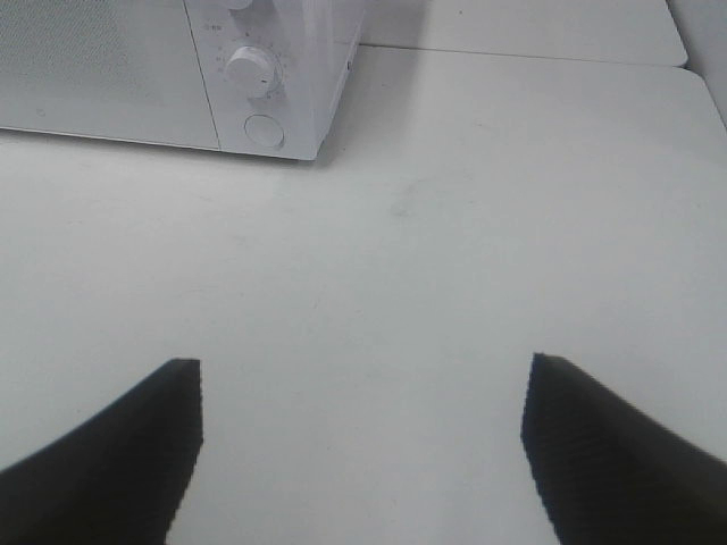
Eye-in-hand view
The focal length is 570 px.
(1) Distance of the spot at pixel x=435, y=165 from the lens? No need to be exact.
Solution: About 55 cm.
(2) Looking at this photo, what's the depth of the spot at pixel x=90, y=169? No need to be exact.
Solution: About 55 cm.
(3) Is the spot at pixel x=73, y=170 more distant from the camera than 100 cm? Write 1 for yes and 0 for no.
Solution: 0
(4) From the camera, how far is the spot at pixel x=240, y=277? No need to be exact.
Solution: About 46 cm.
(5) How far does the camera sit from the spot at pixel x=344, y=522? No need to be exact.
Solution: About 33 cm.
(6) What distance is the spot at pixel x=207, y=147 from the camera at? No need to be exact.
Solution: About 54 cm.
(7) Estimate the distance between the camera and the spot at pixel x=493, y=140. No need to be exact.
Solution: About 58 cm.
